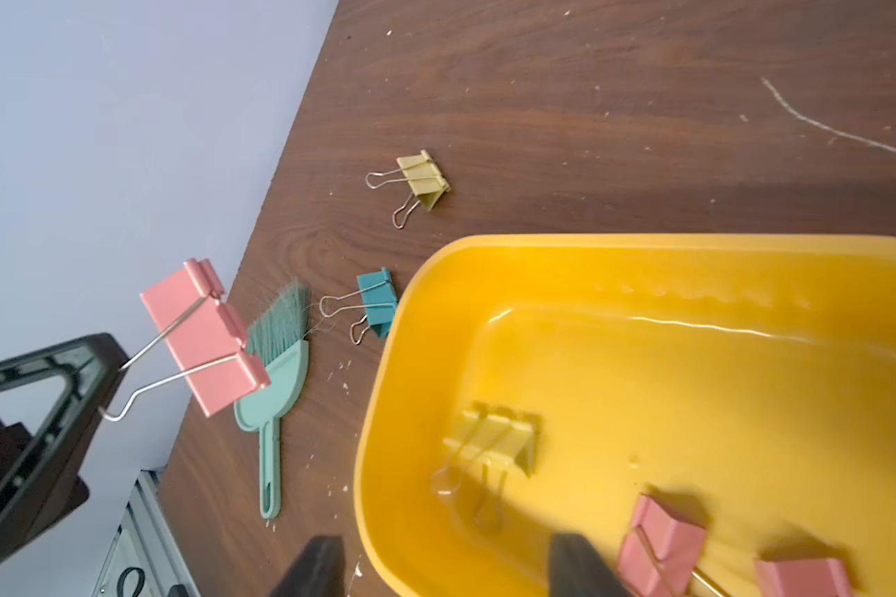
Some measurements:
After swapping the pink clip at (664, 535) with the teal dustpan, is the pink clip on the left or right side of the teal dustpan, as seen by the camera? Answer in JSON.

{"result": "left"}

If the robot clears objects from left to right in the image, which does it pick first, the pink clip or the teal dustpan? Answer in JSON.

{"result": "the teal dustpan"}

